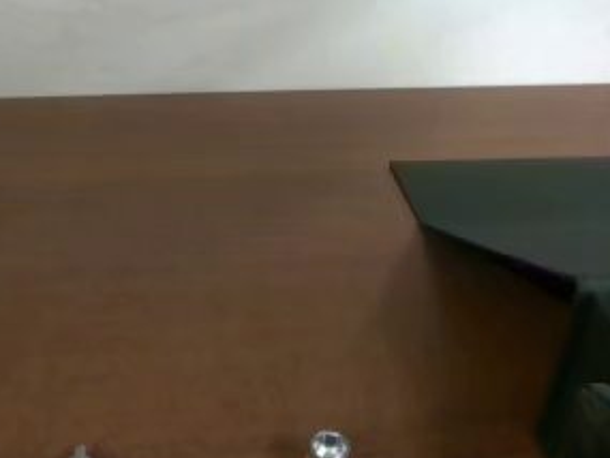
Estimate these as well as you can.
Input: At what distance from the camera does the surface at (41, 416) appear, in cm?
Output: Looks like 31.8 cm.
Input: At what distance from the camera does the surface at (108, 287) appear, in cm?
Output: Looks like 39.9 cm.
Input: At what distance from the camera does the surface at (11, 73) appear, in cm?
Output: Looks like 60.2 cm.
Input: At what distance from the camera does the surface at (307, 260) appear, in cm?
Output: Looks like 43.3 cm.
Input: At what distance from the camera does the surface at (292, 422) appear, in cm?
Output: Looks like 32.7 cm.
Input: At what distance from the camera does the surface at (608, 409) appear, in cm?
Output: Looks like 9.1 cm.
